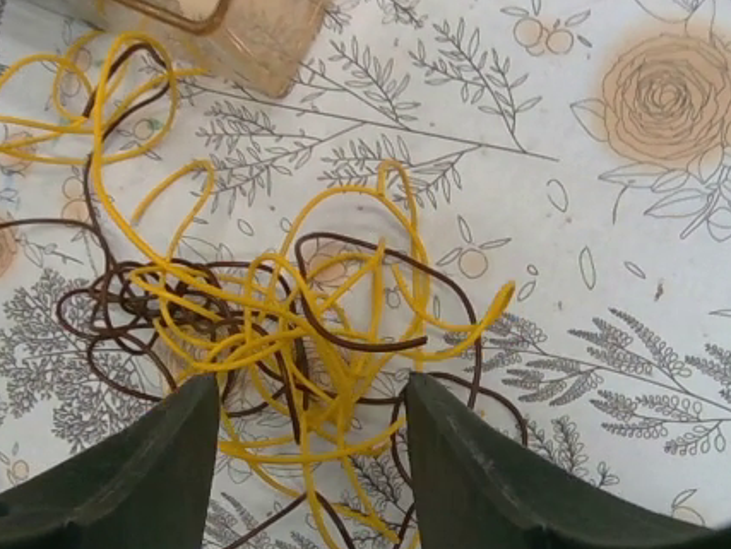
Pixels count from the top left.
From this vantage point, how far off is pixel (649, 483)?
A) 11.5 cm B) 6.5 cm C) 20.3 cm
=> C) 20.3 cm
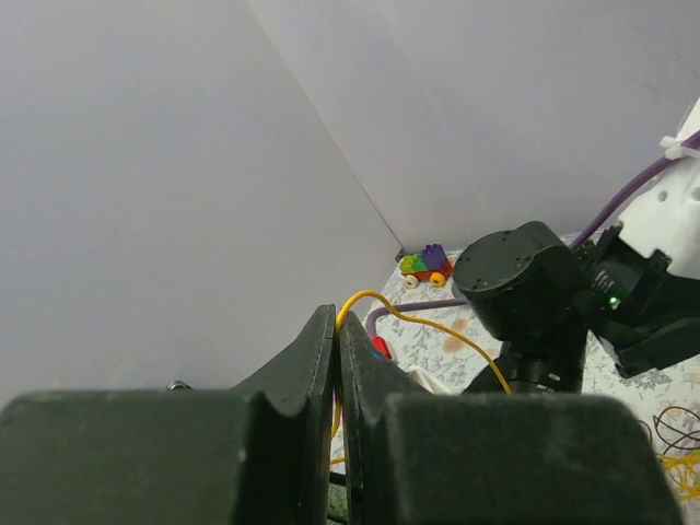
From this vantage point, how far off is pixel (86, 397)?
A) 7.2 cm B) 3.4 cm
=> B) 3.4 cm
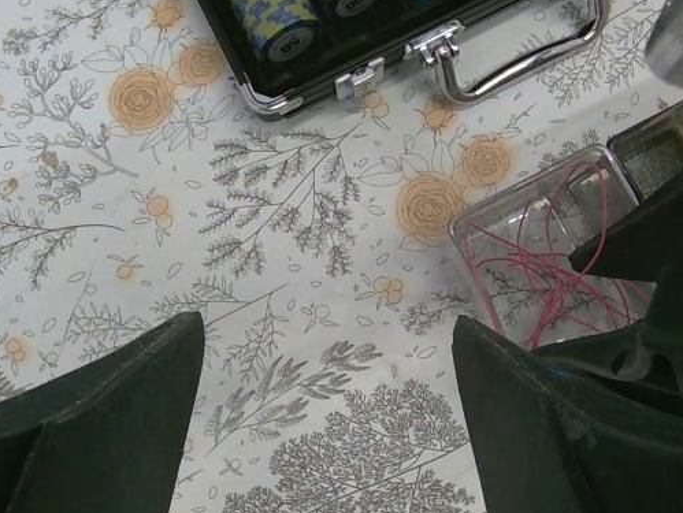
From this vantage point, how far off is pixel (284, 183)?
A) 16.6 cm B) 30.9 cm
=> B) 30.9 cm
